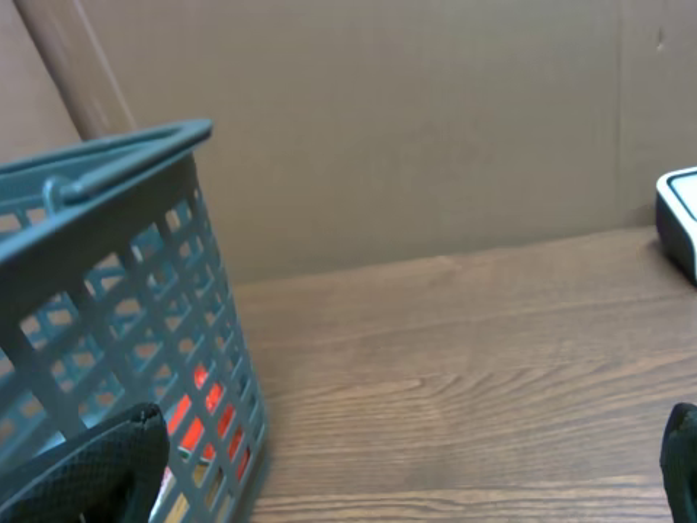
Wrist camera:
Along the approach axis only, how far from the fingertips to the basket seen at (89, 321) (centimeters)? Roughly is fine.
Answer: 11
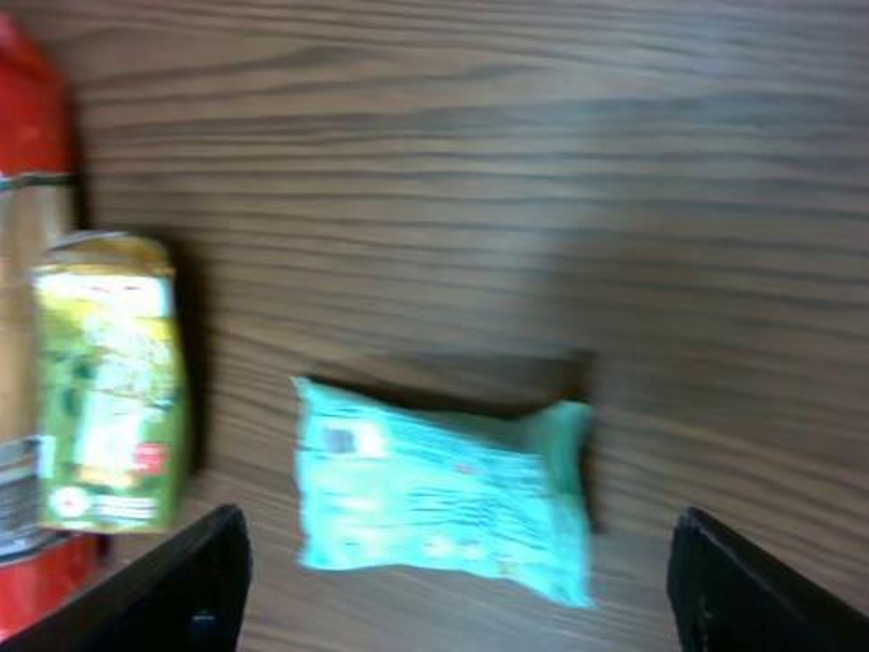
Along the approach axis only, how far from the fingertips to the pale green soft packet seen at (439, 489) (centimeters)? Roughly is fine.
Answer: 12
